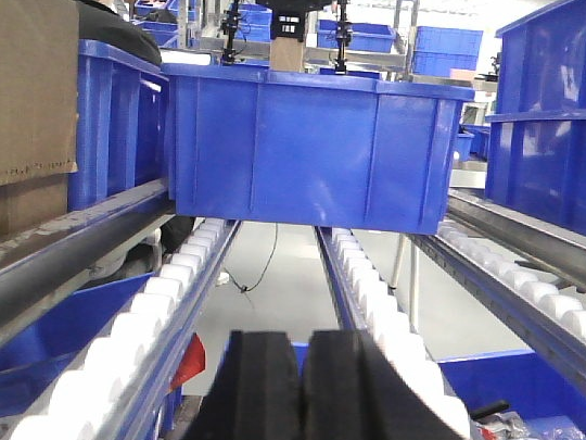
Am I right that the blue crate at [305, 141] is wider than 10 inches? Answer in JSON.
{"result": false}

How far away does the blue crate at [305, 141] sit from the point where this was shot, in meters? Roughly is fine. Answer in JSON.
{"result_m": 0.62}

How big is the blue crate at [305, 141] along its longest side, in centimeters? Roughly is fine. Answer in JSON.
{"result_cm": 33}

